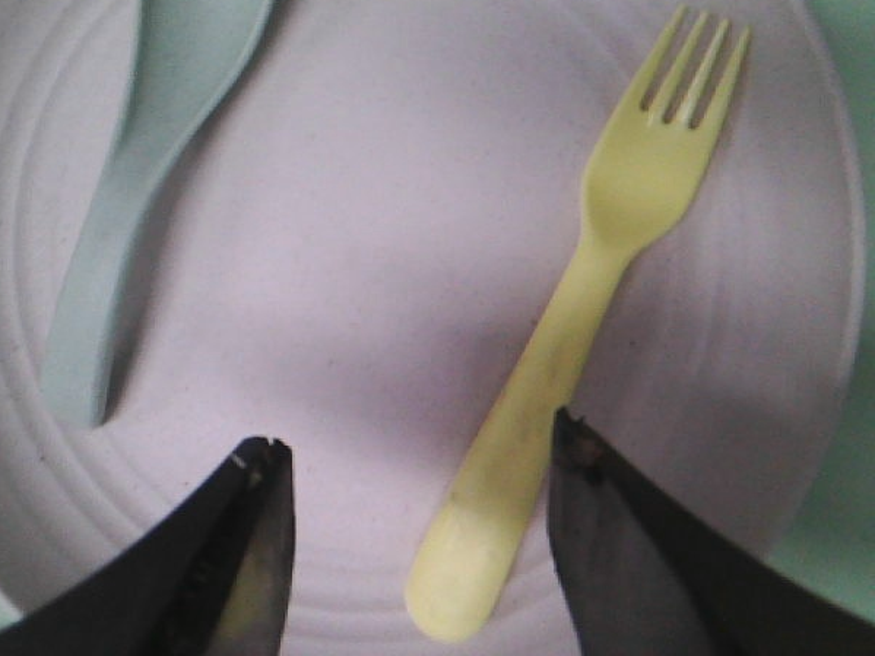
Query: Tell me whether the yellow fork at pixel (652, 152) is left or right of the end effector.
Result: Right
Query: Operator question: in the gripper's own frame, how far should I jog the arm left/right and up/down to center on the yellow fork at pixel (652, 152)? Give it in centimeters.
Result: 5.4 cm to the right / 4.1 cm up
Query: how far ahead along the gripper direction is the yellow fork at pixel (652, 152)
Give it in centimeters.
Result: 7.1 cm
